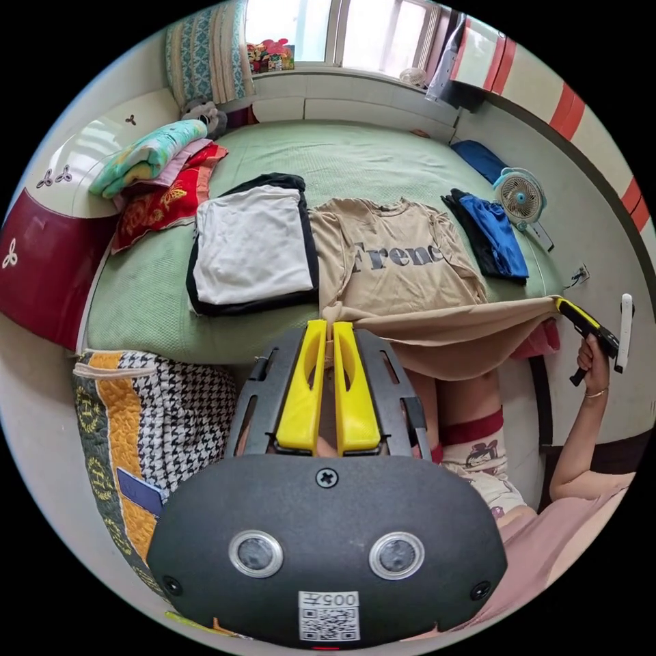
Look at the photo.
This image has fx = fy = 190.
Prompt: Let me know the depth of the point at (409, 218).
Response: ~58.9 centimetres

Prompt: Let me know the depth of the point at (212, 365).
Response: ~60.0 centimetres

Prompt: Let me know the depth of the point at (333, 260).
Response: ~49.9 centimetres

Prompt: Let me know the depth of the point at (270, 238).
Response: ~44.2 centimetres

